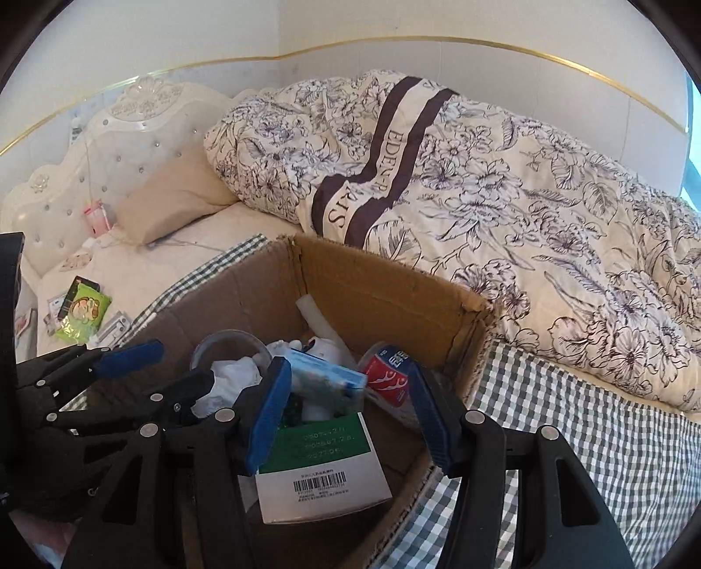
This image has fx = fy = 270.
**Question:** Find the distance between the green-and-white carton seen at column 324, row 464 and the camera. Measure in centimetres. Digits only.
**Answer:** 16.2

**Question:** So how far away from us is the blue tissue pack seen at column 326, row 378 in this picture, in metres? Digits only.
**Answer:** 0.214

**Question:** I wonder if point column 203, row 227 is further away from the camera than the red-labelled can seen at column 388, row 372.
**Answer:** yes

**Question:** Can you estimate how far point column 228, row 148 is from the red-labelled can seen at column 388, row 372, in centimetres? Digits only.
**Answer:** 70.8

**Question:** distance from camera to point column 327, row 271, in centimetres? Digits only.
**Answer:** 28.3

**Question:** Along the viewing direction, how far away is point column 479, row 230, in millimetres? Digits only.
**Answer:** 399

